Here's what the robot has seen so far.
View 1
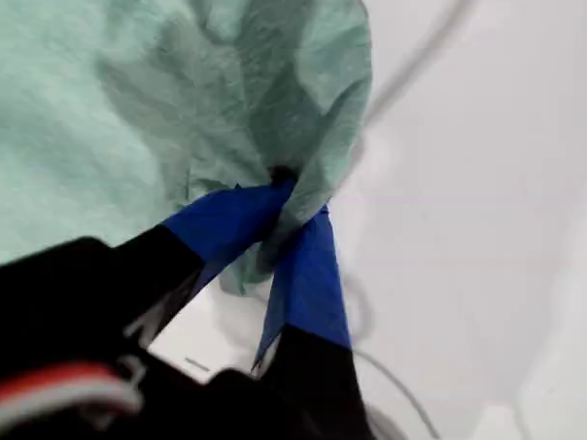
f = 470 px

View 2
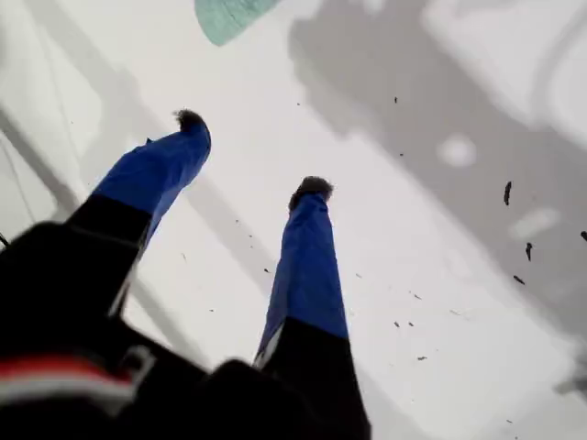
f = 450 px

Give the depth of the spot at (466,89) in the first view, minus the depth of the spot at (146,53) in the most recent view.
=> -9.1 centimeters
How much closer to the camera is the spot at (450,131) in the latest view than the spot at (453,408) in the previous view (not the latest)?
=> 8.3 centimeters
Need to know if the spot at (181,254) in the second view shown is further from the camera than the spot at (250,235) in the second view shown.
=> yes
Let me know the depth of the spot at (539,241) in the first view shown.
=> roughly 20.7 centimeters
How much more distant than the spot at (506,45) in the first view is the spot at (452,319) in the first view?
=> roughly 7.4 centimeters
